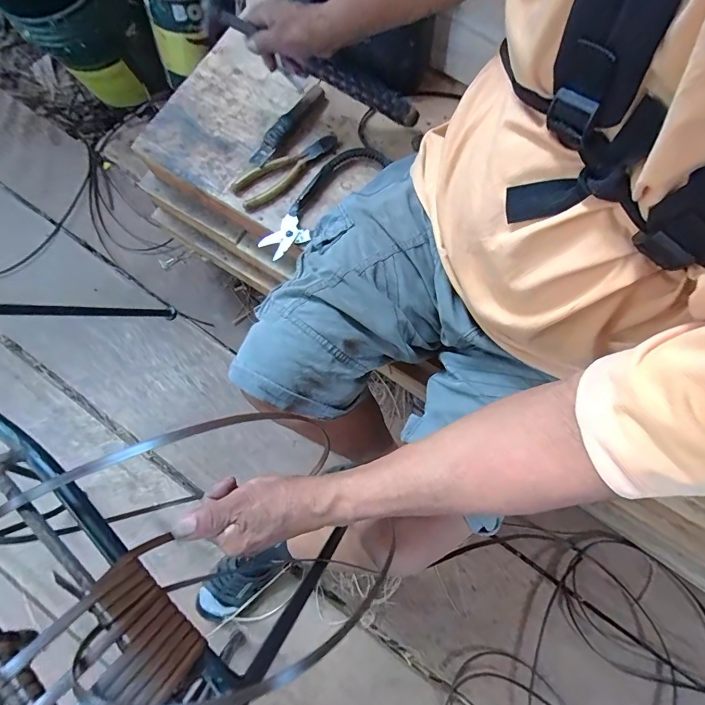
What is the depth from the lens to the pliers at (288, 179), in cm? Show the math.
Edges: (235, 194), (336, 136)
Actual size parallel to the image plane ~ 17.2 cm
Size in pixels = sqrt((336 - 235)**2 + (194 - 136)**2) = 116 px
Focal length ~ 390 px
Depth = focal length * actual size / size in pixels = 390 * 17.2 / 116 = 57.8 cm
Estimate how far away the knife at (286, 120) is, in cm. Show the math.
Edges: (321, 88), (252, 164)
Actual size parallel to the image plane ~ 15.5 cm
Size in pixels = sqrt((321 - 252)**2 + (164 - 88)**2) = 103 px
Depth = focal length * actual size / size in pixels = 390 * 15.5 / 103 = 58.7 cm
